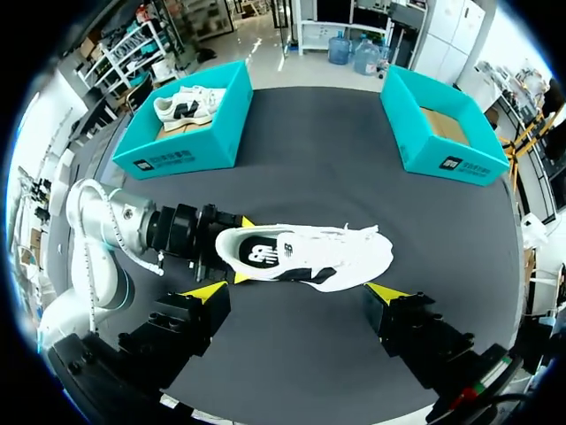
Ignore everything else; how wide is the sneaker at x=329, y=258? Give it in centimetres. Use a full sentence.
From the image, the width of the sneaker at x=329, y=258 is estimated at 8.7 centimetres.
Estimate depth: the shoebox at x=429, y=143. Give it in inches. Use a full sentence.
Relative to the camera, the shoebox at x=429, y=143 sits at a depth of 11.0 inches.
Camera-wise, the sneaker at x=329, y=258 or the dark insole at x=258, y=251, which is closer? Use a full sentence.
From the camera's viewpoint, the closer of the sneaker at x=329, y=258 and the dark insole at x=258, y=251 is the sneaker.
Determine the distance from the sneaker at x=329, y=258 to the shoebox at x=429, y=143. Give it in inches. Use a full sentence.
The distance from the sneaker at x=329, y=258 to the shoebox at x=429, y=143 is 11.8 inches.
